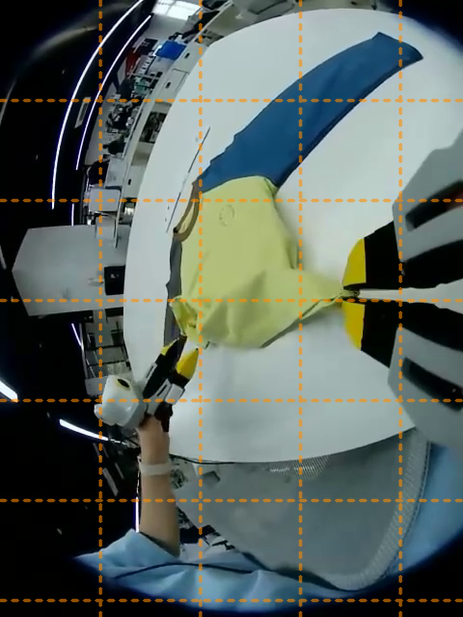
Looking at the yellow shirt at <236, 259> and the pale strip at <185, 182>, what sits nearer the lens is the yellow shirt.
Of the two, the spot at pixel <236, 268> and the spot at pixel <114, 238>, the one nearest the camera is the spot at pixel <236, 268>.
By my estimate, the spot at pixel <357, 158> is 13 centimetres from the camera.
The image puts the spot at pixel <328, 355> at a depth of 18 centimetres.
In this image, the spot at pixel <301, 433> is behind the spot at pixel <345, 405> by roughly 4 centimetres.
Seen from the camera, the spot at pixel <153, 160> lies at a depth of 62 centimetres.
